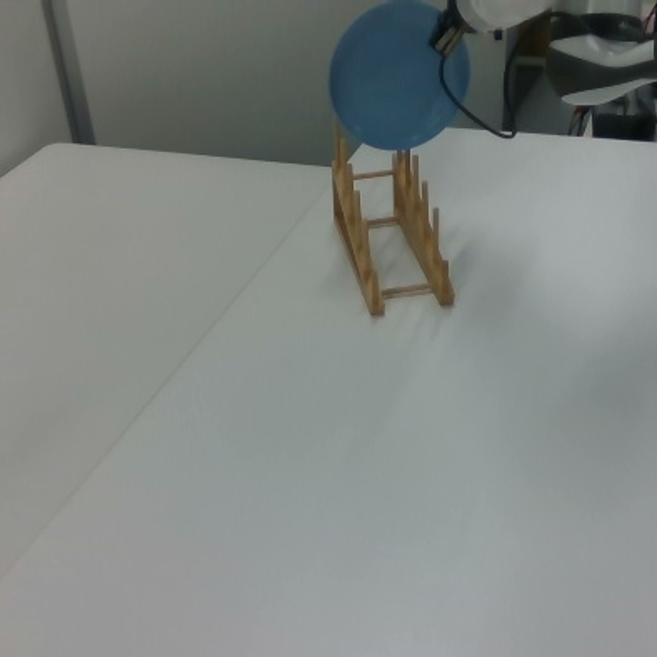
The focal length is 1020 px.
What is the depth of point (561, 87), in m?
1.123
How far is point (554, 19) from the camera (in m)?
1.116
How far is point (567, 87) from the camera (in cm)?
111.5
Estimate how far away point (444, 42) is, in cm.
128.6
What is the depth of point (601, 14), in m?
1.079
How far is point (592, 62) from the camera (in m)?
1.089
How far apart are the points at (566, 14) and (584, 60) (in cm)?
5.5
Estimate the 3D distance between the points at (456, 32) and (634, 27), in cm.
25.1
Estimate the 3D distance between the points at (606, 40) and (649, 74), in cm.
6.5
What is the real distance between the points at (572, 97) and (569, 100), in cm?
1.2
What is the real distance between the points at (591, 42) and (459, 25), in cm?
20.8
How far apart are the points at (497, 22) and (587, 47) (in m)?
0.113
